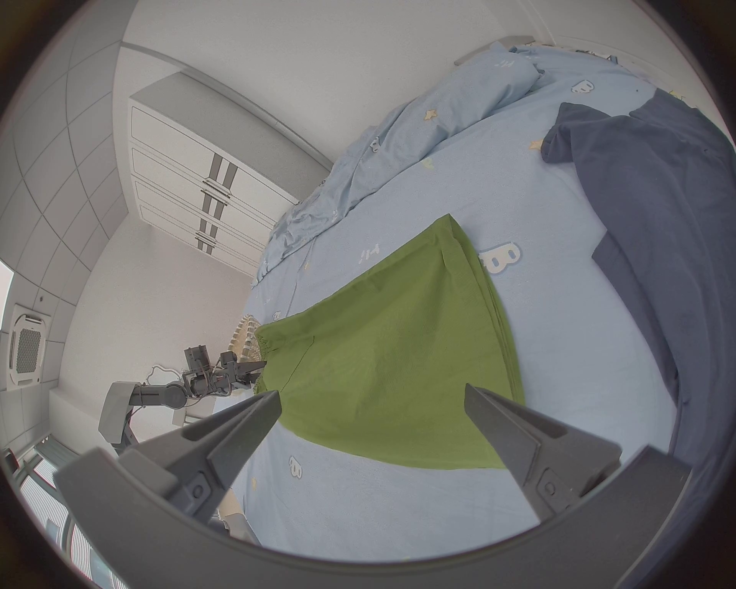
### From the camera, how far is pixel column 496, row 371 (m)?
Approximately 0.14 meters

### How much is the distance from pixel column 253, row 264 to pixel column 228, row 424 (m)?
Approximately 2.38 meters

### How far are pixel column 416, row 250 and pixel column 341, row 234 from each other (m)?
Approximately 0.32 meters

### Straight-line distance, pixel column 496, row 371 to pixel column 264, row 258 (m)?
Approximately 1.10 meters

### distance from camera to pixel column 228, row 424 (m)?
Approximately 0.05 meters

### From the camera, how far is pixel column 438, row 170 (m)?
Approximately 0.32 meters

